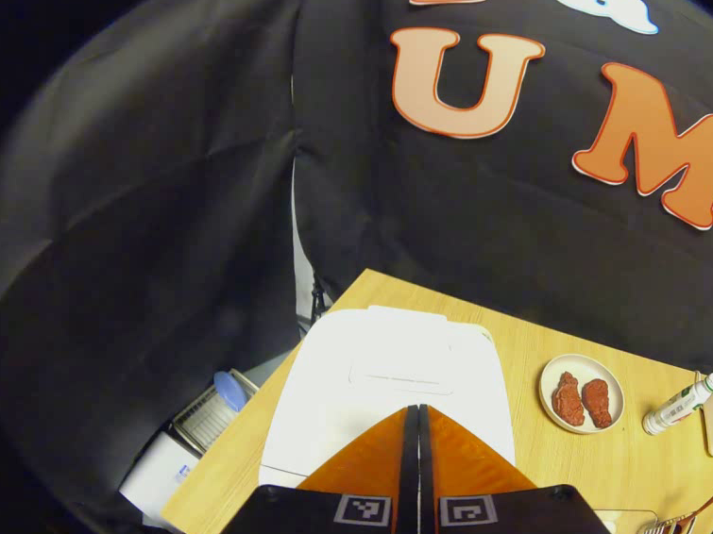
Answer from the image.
Query: Depth-wise, the spot at pixel (280,112) or the spot at pixel (603,141): which comes first? Answer in a sentence.
Result: It's the spot at pixel (603,141).
Query: How far from the camera would you say the spot at pixel (480,231) is? Answer in a sentence.
Result: It's 640 millimetres away.
Query: How much distance separates the camera from the spot at pixel (604,375)? Tell me briefly.
Result: Somewhere near 427 millimetres.
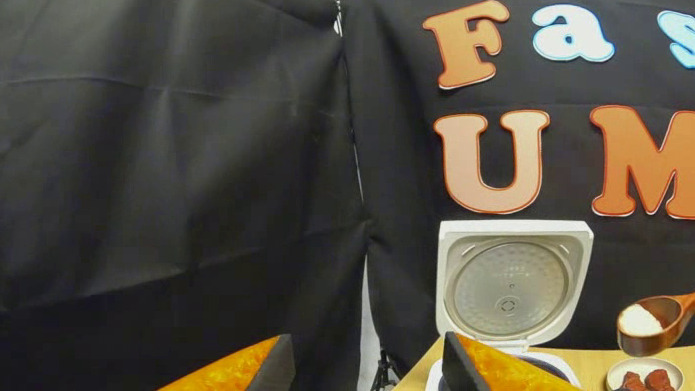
Query: Depth-wise, the spot at pixel (375,190) or the spot at pixel (281,257): which comes first? Answer in a sentence.
Result: It's the spot at pixel (281,257).
Query: How far from the camera would you say the spot at pixel (314,266) is? Answer in a sentence.
Result: It's 872 millimetres away.
Query: How much distance separates the camera from the spot at pixel (599,116)? Tell me briefly.
Result: Somewhere near 585 millimetres.
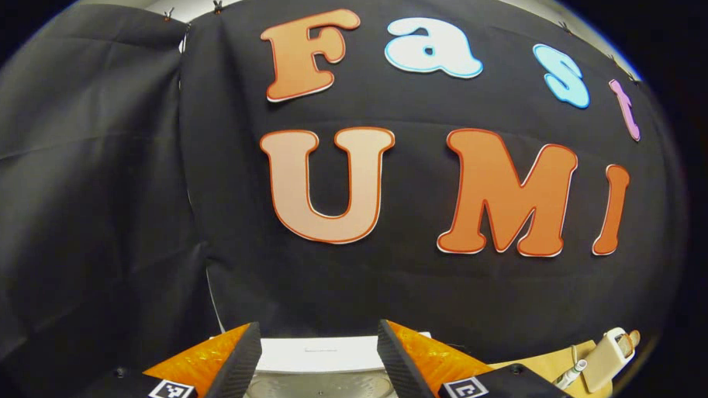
Query: Depth-wise, the spot at pixel (186,73) or the spot at pixel (116,277): which comes first? Answer in a sentence.
Result: It's the spot at pixel (116,277).
Query: How far from the camera would you say the spot at pixel (440,232) is? Answer in a sentence.
Result: It's 529 millimetres away.
Query: How much distance separates the camera from the spot at pixel (488,177)? Tell me briefly.
Result: Somewhere near 482 millimetres.
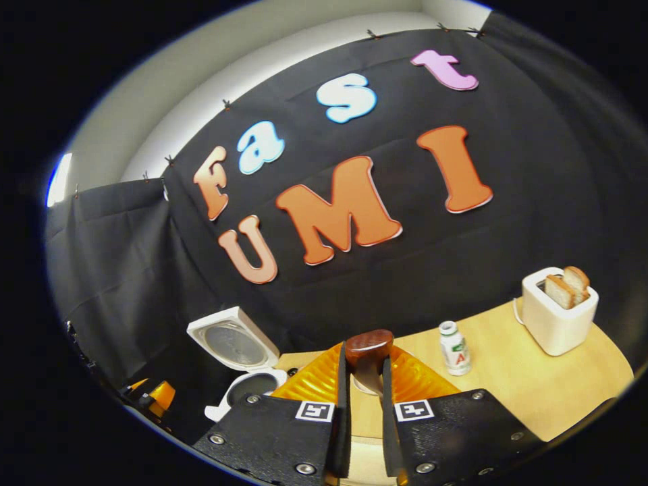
Query: Depth-wise, the spot at pixel (193,331) or the spot at pixel (405,290): which comes first? Answer in a sentence.
Result: It's the spot at pixel (193,331).
Query: How far from the camera would you say the spot at pixel (437,242) is? Answer in a sentence.
Result: It's 593 millimetres away.
Query: How much distance separates the camera from the spot at pixel (480,370)? Tell me briefly.
Result: Somewhere near 326 millimetres.
